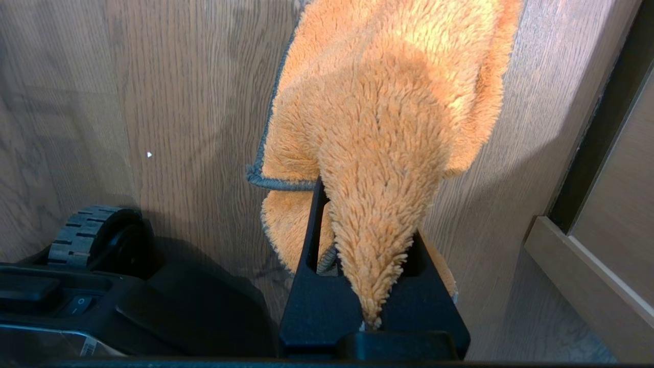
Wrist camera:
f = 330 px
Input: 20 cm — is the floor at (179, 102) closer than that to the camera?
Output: Nope.
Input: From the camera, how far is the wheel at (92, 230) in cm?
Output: From the lens, the wheel at (92, 230) is about 42.6 cm away.
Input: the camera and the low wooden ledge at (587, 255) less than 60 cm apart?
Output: Yep.
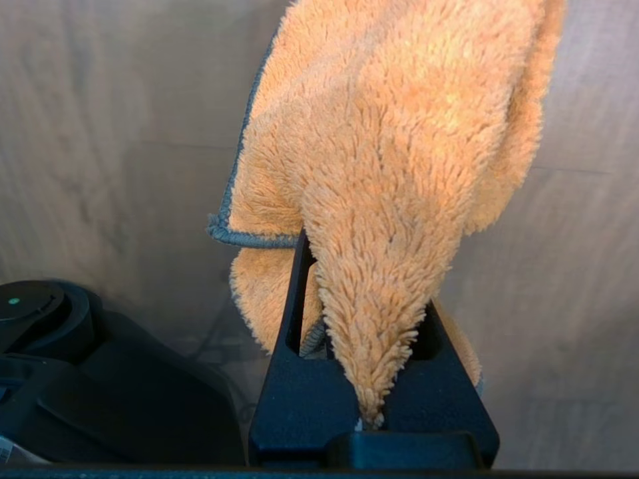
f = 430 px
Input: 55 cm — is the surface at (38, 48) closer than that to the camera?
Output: Yep.
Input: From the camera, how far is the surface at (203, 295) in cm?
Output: From the lens, the surface at (203, 295) is about 51.9 cm away.
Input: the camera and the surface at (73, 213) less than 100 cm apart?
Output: Yep.
